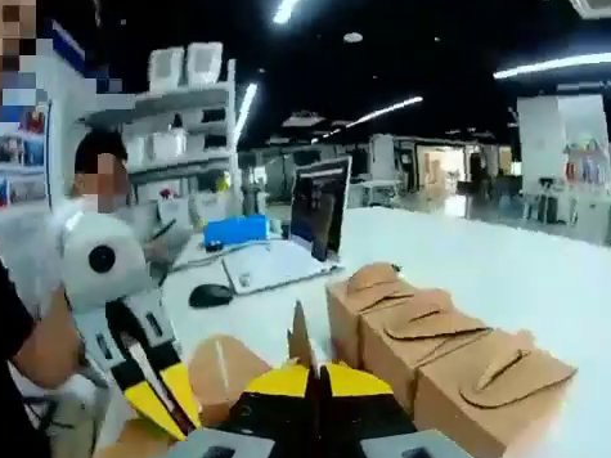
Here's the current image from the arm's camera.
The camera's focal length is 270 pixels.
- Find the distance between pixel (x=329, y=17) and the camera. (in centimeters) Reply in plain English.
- Pixel (x=329, y=17) has a depth from the camera of 221.8 cm.
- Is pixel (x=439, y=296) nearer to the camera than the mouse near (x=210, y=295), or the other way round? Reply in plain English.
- Weighing the mouse near (x=210, y=295) against pixel (x=439, y=296) for camera distance, the nearer is pixel (x=439, y=296).
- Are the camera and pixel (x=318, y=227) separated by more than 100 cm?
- no
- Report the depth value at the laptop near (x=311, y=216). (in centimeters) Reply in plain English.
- The distance from the camera to the laptop near (x=311, y=216) is 75.7 cm.
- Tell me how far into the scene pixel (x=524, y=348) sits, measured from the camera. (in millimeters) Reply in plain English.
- The range from the camera to pixel (x=524, y=348) is 133 mm.
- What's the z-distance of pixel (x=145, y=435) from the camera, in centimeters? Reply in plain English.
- Pixel (x=145, y=435) is at a depth of 11.8 cm.
